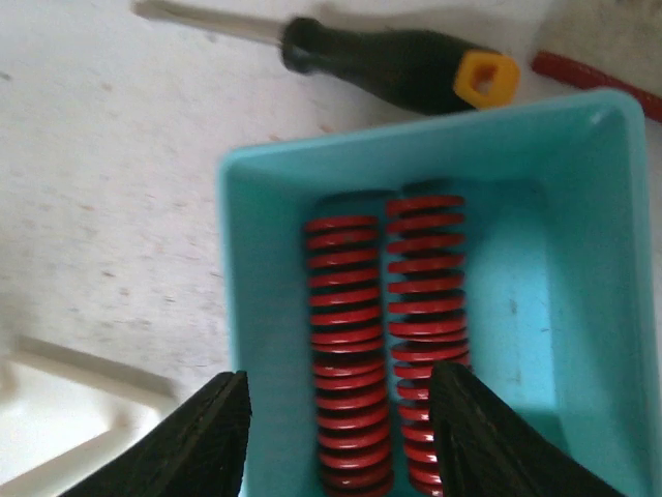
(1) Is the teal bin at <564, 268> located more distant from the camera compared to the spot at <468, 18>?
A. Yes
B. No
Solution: B
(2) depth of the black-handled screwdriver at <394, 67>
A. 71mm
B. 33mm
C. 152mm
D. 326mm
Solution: C
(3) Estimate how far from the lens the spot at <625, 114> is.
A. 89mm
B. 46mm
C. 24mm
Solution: A
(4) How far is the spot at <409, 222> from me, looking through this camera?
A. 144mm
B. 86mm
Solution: A
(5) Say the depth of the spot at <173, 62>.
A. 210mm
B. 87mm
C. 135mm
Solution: A
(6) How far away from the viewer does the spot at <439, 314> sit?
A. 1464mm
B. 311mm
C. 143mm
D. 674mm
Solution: C
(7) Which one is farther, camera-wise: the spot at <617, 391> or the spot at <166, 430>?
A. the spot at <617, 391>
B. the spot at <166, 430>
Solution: A
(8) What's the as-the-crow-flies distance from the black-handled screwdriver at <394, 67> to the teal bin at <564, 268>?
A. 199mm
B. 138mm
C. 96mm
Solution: C
